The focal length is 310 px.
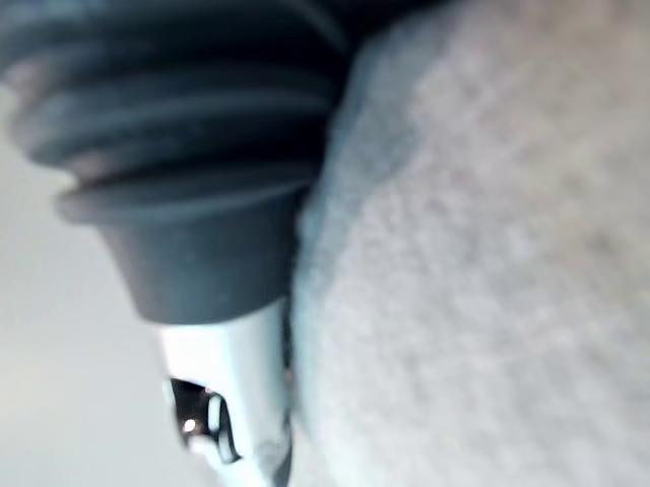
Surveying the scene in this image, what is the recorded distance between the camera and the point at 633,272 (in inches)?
2.67

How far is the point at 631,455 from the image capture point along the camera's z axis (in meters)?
0.07

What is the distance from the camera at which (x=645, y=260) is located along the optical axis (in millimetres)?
66

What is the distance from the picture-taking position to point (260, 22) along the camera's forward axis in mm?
66
